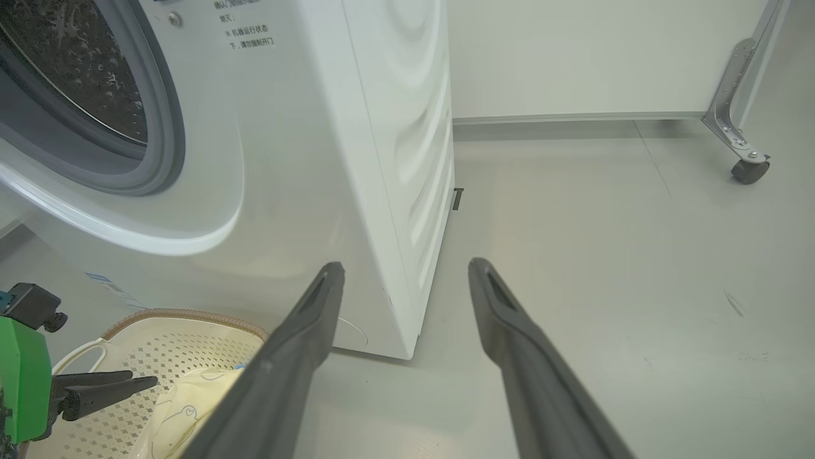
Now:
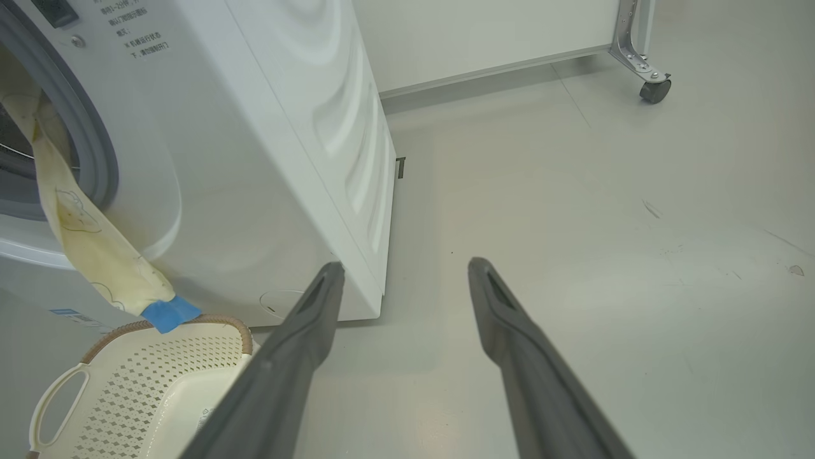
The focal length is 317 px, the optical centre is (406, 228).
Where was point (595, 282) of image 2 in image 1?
[662, 377]
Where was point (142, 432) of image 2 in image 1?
[144, 420]
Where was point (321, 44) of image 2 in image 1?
[415, 64]
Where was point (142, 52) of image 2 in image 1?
[243, 44]
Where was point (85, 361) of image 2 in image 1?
[105, 337]
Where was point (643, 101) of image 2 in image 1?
[733, 179]
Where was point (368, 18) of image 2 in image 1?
[453, 45]
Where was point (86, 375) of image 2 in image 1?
[103, 351]
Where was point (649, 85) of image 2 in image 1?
[744, 163]
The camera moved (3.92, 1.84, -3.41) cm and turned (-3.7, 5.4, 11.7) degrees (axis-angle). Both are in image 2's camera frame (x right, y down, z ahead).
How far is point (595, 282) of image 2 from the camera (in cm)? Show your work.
Match in image 1: (662, 377)
Lens distortion: too large to triangulate
Estimated depth: about 47.6 cm
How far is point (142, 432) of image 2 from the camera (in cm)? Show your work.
Match in image 1: (144, 420)
Lens distortion: too large to triangulate
Estimated depth: about 46.7 cm
